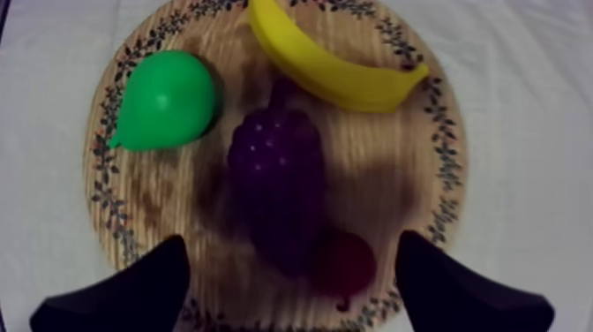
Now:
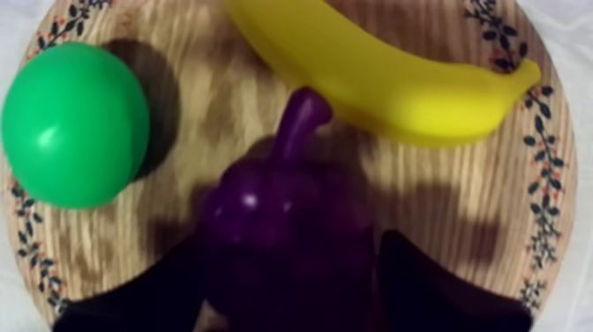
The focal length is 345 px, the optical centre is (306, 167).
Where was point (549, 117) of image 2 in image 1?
[440, 95]
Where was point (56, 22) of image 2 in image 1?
[139, 39]
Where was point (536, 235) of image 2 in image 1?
[442, 167]
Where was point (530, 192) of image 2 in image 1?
[433, 140]
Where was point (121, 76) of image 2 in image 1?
[205, 71]
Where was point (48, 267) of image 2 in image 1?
[118, 207]
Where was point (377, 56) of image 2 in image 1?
[335, 64]
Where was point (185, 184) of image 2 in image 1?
[228, 139]
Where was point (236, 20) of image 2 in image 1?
[264, 47]
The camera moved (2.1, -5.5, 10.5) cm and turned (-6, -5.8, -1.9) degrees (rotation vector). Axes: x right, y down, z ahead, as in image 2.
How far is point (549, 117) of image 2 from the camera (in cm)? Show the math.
Match in image 1: (440, 95)
Lens distortion: too large to triangulate
Estimated depth ~ 12.8 cm
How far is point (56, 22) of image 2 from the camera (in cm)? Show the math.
Match in image 1: (139, 39)
Lens distortion: too large to triangulate
Estimated depth ~ 12.6 cm
